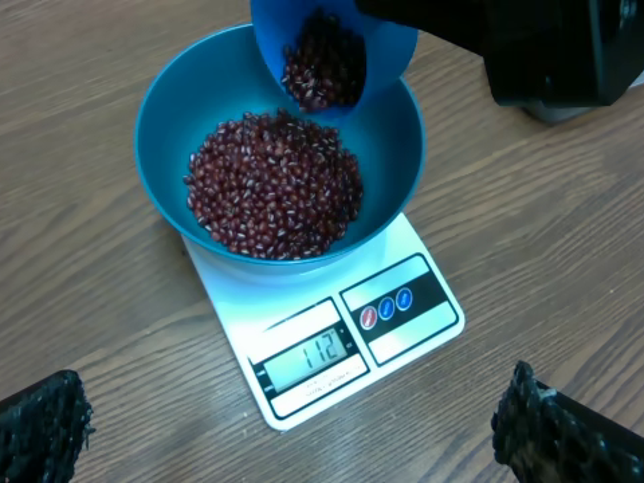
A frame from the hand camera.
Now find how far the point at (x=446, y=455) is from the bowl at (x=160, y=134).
around 27.2 cm
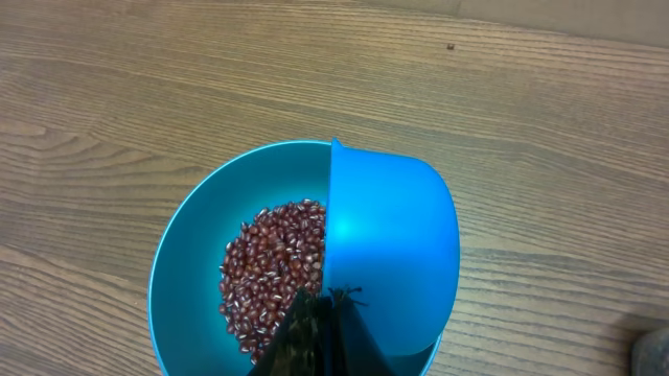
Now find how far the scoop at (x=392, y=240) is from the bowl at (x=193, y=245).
around 16.1 cm
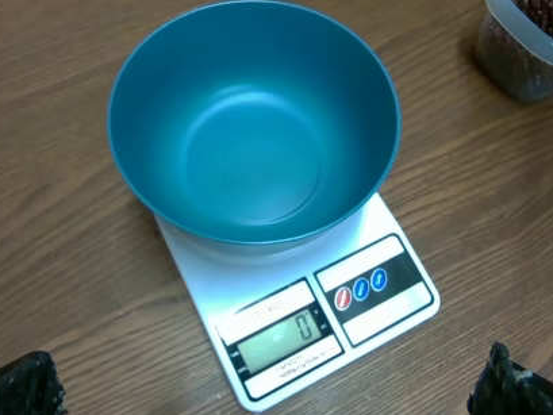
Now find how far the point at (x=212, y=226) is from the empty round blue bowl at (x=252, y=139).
around 7.3 cm
